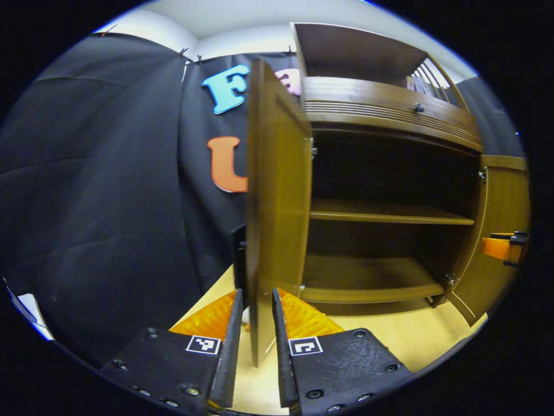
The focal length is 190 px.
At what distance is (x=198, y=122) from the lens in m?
0.699

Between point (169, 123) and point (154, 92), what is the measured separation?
0.192 metres

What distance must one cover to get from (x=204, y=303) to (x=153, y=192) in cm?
48.6

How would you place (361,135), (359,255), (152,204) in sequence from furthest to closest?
1. (359,255)
2. (152,204)
3. (361,135)

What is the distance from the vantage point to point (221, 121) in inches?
28.96

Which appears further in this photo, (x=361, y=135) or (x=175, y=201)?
(x=175, y=201)

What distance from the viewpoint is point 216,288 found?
0.575 metres

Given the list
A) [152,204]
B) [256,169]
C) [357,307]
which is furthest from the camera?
[152,204]

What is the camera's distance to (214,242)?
2.808 ft

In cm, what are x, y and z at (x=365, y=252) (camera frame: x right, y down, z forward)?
(37.7, 21.1, 70.5)

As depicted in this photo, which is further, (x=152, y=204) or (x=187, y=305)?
(x=187, y=305)

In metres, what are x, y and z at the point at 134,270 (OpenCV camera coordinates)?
(-0.521, 0.263, 0.497)

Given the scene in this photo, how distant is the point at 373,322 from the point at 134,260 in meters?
0.841

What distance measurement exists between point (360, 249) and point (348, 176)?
0.351 meters

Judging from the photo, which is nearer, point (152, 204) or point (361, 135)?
point (361, 135)

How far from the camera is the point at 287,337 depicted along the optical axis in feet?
0.238

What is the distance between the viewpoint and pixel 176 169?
678 millimetres

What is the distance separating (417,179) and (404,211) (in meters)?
0.299

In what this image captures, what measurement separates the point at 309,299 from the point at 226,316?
0.442 meters

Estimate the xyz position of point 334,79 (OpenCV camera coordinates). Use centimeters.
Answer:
(13.6, -32.5, 30.3)

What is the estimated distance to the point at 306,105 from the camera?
1.074 ft

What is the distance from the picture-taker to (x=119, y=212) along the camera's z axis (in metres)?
0.443

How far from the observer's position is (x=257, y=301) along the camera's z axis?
0.135m
